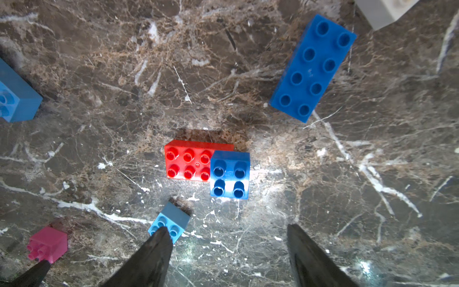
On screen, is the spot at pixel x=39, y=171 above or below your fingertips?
above
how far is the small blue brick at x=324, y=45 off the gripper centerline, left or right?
67 mm right
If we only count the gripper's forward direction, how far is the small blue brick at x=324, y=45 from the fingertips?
69 mm
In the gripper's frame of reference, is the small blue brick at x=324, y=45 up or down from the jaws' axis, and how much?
95 mm up
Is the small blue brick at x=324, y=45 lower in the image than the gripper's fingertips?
no
